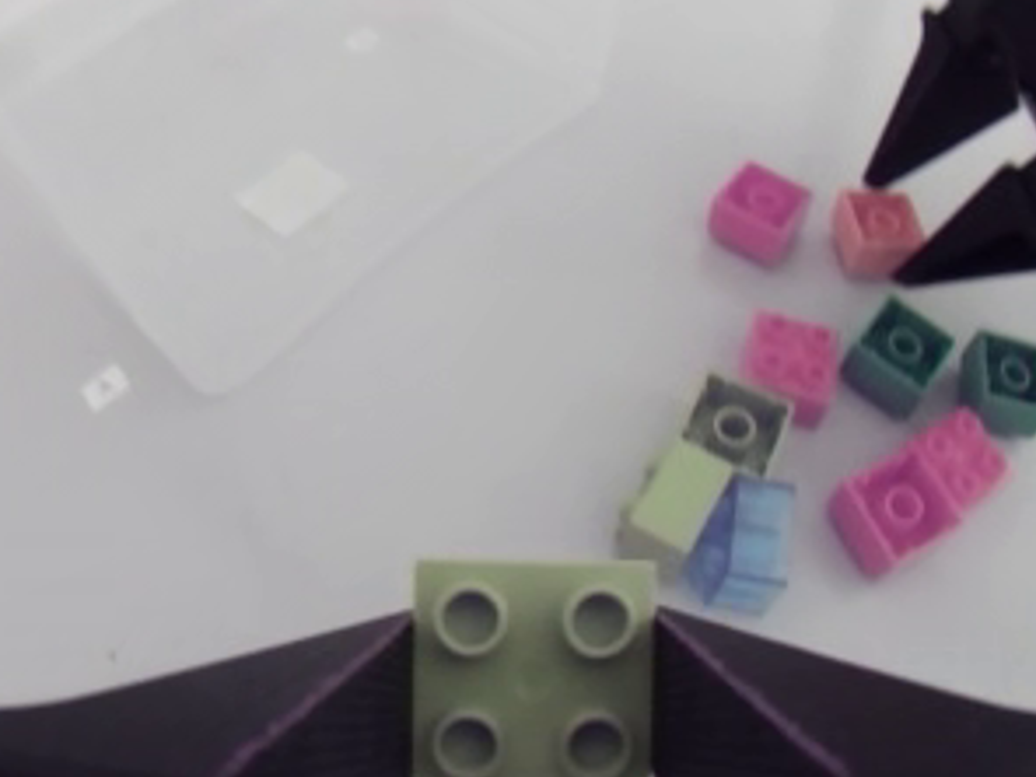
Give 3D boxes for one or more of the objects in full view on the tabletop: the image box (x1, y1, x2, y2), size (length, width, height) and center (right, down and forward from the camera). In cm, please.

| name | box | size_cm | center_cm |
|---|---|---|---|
| pink toy block | [830, 448, 962, 578] | [3.7, 3.1, 2.2] | [12.0, 4.1, 23.6] |
| pink toy block | [742, 312, 840, 427] | [3.3, 3.3, 2.2] | [9.4, -0.7, 26.6] |
| pink toy block | [710, 161, 812, 266] | [3.9, 3.3, 2.2] | [9.7, -6.9, 30.4] |

